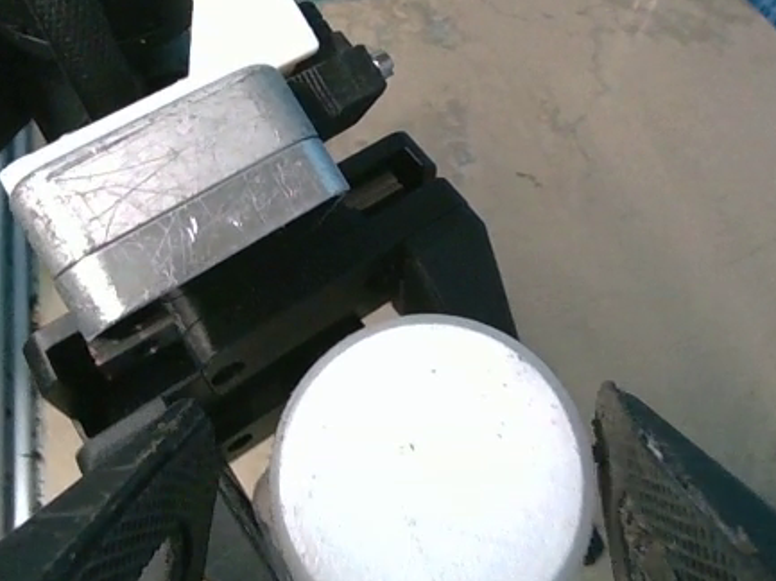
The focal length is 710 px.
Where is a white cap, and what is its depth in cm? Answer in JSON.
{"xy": [432, 483], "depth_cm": 8.0}
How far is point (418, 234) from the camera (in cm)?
15.9
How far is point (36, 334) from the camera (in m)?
0.15
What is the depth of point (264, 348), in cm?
15.6
